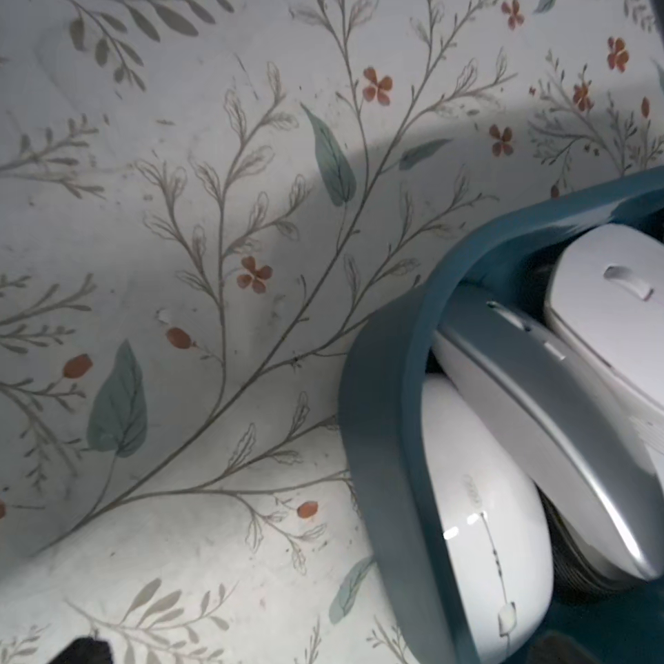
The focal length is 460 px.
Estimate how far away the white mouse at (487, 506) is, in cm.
14.1
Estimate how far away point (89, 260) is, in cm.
14.0
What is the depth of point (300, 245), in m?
0.166
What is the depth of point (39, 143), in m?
0.135
